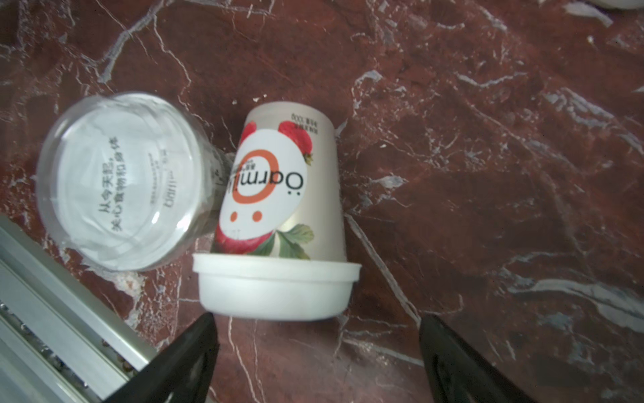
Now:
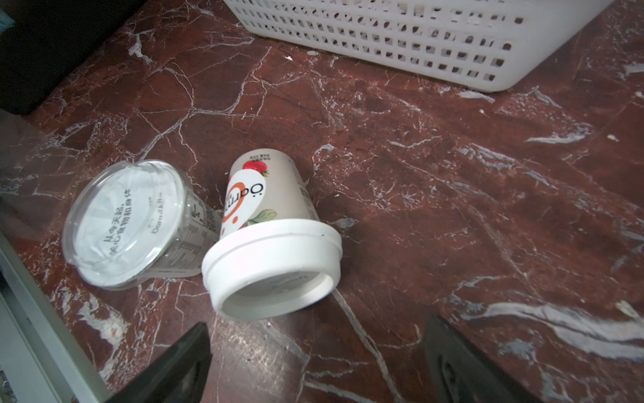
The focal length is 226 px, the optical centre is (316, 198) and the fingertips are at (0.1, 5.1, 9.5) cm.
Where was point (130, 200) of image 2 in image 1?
[121, 154]
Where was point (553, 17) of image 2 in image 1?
out of view
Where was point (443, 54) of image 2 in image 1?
out of view
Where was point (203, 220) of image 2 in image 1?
[222, 177]
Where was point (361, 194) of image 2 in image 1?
[413, 147]
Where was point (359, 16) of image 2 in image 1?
out of view
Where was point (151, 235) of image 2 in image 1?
[166, 209]
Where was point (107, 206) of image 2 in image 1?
[89, 161]
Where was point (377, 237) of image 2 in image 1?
[429, 202]
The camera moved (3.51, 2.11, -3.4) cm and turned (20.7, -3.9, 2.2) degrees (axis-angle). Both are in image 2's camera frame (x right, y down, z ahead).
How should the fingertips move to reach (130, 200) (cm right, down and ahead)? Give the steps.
Match in image 1: (121, 154)
Lens distortion: small
With the camera's turn undone = (121, 154) rotated by (-20.7, 3.9, -2.2) degrees = (146, 244)
Shift in y = 244 - 200 = 44 px
Pixels from centre = 244 - 198 = 46 px
Depth = (focal length * move down - pixels from centre * move ahead) / shift = (226 * 2.11 - 46 * (-3.4)) / 44 = (476.86 - (-156.4)) / 44 = 633.26 / 44 = 14.4 cm
Right of the camera = (x - centre x) * depth / focal length = (130 - 316) * 14.4 / 226 = -11.9 cm
Down from the camera = (y - centre y) * depth / focal length = (200 - 198) * 14.4 / 226 = 0.1 cm
Offset = (right, down, depth) - fingertips = (-11.9, 0.1, 14.4) - (0.1, 5.1, 9.5) = (-12.0, -5.0, 4.9) cm
Between the fingers? no
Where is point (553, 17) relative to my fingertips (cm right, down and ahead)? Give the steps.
Match in image 1: out of view, so can't triangulate
Estimated depth ~ 11.0 cm
Right of the camera ~ 11.6 cm
Down from the camera ~ -8.2 cm
Offset = (right, down, depth) - fingertips = (11.6, -8.2, 11.0) - (0.1, 5.1, 9.5) = (11.5, -13.3, 1.5) cm
Between the fingers? no
